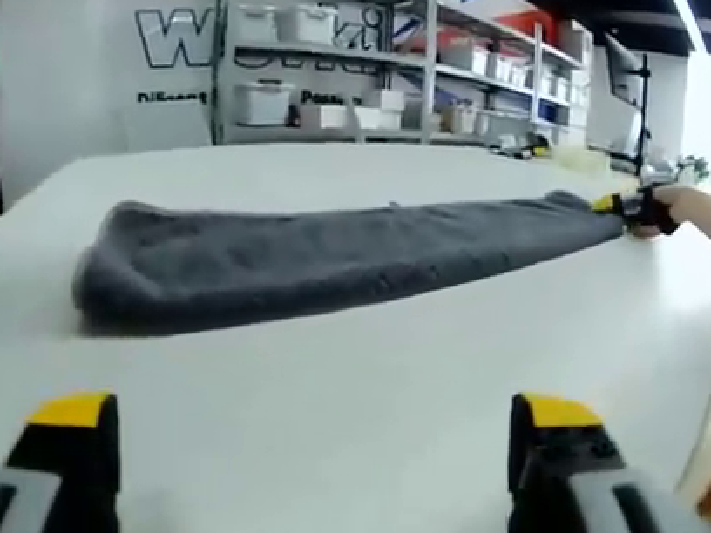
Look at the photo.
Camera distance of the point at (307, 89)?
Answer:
107.8 in
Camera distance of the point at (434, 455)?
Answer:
6.3 in
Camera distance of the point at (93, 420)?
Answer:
3.0 in
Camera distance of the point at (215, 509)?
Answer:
4.7 in
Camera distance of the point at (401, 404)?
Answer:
7.5 in
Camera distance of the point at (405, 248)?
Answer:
12.1 in
